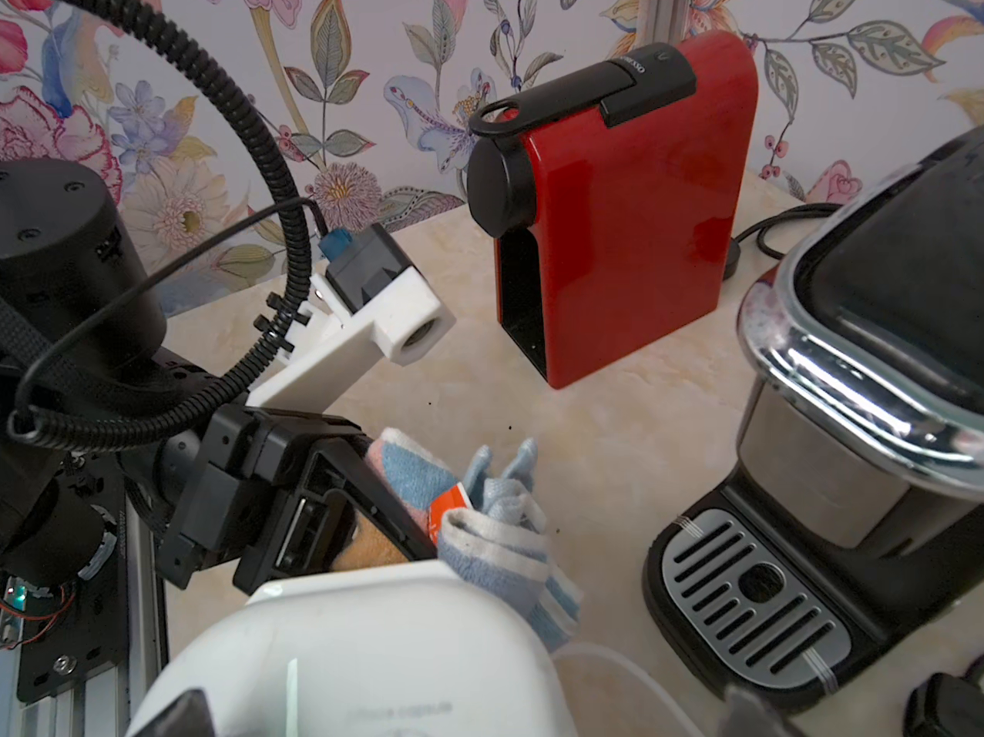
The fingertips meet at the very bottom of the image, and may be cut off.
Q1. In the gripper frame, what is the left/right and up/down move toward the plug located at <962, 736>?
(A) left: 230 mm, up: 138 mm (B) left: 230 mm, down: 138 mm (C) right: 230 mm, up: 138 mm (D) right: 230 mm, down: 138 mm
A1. D

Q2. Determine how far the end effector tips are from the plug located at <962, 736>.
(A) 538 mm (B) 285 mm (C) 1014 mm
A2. B

